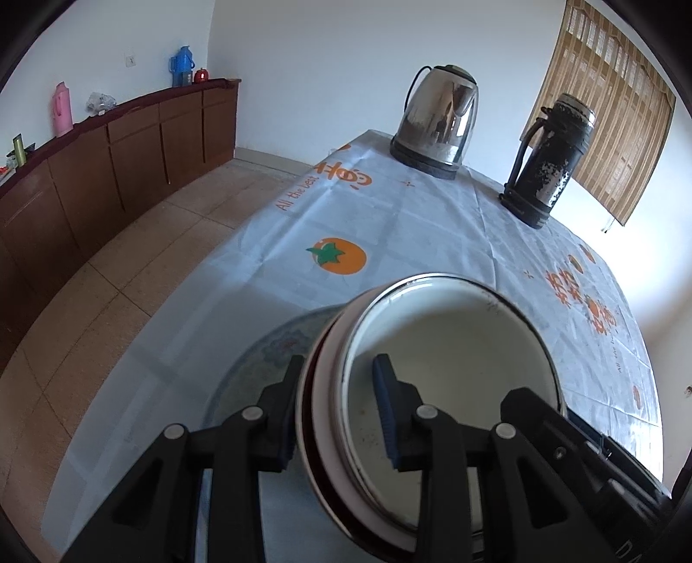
* **depth of the table at (433, 234):** 32cm
* **measured depth of the point at (215, 117):** 158cm
* **camera depth of the patterned plate at (277, 351):** 14cm
* **farther from viewpoint the point at (370, 285) vs the point at (253, 358):** the point at (370, 285)
* **the point at (207, 159) depth:** 178cm
* **measured depth of the point at (231, 186):** 179cm
* **lens-to-point at (245, 296) distance:** 20cm
